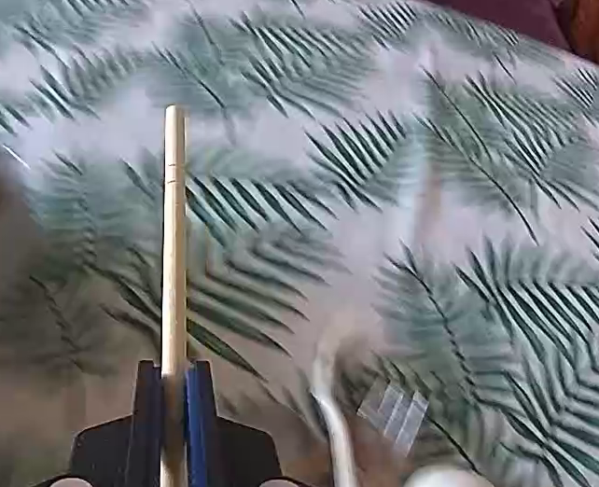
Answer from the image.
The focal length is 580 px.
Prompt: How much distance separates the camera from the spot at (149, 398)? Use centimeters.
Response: 10.4 cm

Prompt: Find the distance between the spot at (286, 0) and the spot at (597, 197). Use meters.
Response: 0.330 m

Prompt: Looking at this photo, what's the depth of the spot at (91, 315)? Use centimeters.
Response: 26.0 cm

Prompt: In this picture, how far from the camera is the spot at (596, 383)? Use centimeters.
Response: 28.6 cm

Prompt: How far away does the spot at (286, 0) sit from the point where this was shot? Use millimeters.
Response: 517 mm

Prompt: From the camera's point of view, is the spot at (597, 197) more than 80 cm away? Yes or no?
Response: no

